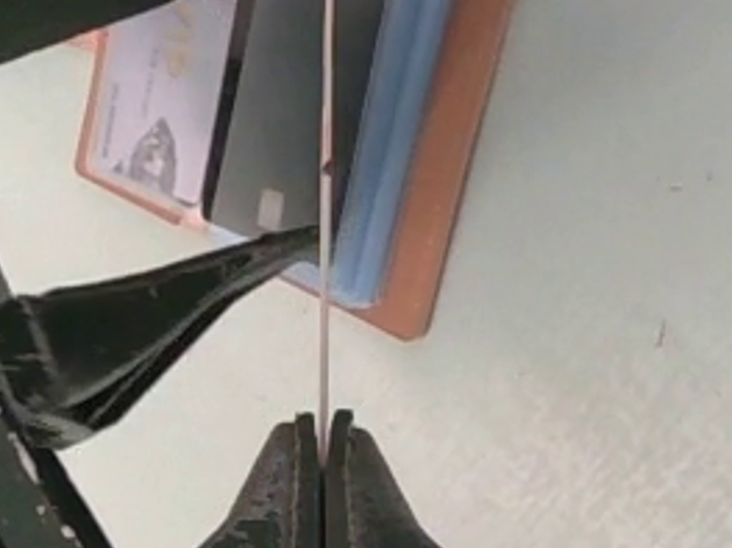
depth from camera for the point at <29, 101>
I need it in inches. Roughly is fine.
18in
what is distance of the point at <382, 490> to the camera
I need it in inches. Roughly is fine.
5in
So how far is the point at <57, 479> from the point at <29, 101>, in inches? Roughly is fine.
6in
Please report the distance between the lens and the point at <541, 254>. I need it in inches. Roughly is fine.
12in
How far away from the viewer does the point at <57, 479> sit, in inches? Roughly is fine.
18in
